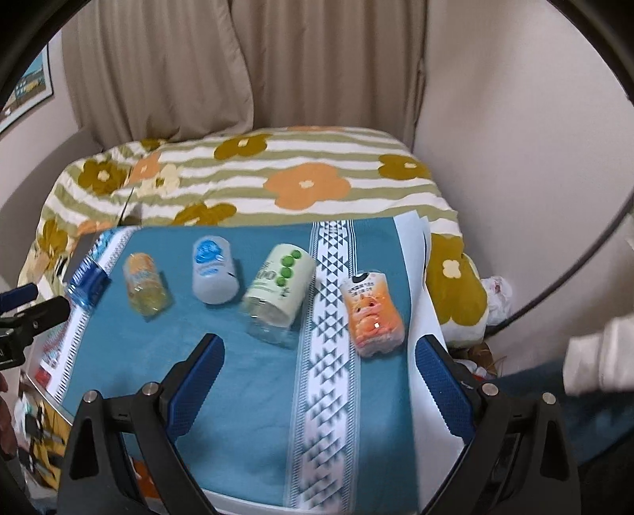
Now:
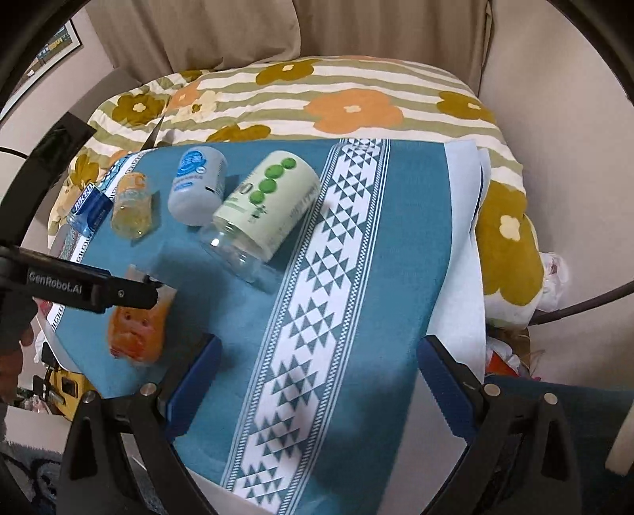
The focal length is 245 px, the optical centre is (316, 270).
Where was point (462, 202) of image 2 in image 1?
[413, 264]
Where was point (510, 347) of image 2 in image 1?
[474, 362]
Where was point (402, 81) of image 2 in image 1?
[346, 150]
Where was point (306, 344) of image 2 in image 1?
[328, 379]
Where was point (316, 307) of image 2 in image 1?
[329, 353]
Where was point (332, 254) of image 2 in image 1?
[331, 315]
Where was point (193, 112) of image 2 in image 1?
[157, 186]
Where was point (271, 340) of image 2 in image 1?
[301, 382]
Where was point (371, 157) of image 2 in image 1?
[342, 239]
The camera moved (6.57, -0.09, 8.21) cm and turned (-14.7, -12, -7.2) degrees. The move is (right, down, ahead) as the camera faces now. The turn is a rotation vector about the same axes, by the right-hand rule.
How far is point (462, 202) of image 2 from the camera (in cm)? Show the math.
Match in image 1: (413, 264)
Lens distortion: too large to triangulate
Estimated depth ≈ 20.0 cm
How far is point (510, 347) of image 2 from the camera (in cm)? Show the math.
Match in image 1: (474, 362)
Lens distortion: too large to triangulate
Estimated depth ≈ 46.6 cm
